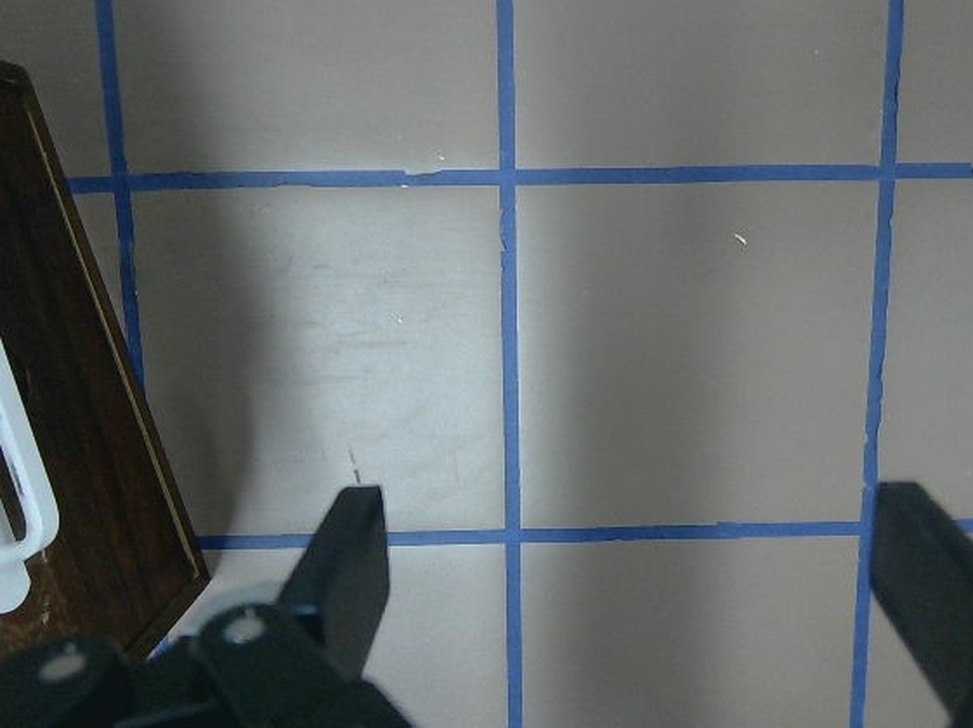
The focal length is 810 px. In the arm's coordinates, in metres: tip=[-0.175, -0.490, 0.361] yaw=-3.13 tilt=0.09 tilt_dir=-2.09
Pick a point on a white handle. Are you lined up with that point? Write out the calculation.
White handle: pixel (18, 441)
Where the gripper would land: (575, 297)
Error right in the image: about -0.246 m
Error up in the image: about -0.038 m
Image right, in the arm's axes = (cos(yaw), sin(yaw)) = (cos(-3.13), sin(-3.13)) = (-1.000, -0.012)
Image up, in the arm's axes = (-sin(yaw), cos(yaw)) = (0.012, -1.000)
Move = error right * image right + error up * image up = -0.246 * (-1.000, -0.012) + (-0.038) * (0.012, -1.000) = (0.246, 0.041) m
Goal = tip + move = (-0.175, -0.490) + (0.246, 0.041) = (0.071, -0.449) m
Distance to move = sqrt(0.246^2 + 0.041^2) = 0.249 m
Lined up (within 0.02 m)? 0.249 >= 0.02, so no
